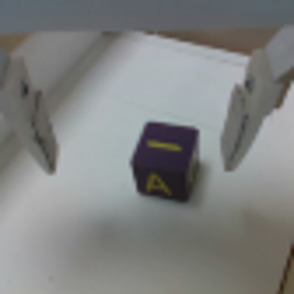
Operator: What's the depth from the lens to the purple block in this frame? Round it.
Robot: about 9 inches
